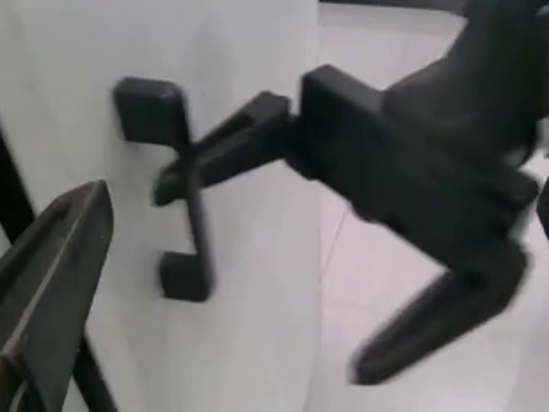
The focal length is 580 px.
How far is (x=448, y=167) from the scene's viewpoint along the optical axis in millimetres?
192

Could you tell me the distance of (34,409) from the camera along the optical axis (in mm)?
85

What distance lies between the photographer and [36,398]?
0.086 meters

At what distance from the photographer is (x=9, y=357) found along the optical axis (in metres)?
0.079

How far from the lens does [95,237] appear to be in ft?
0.378
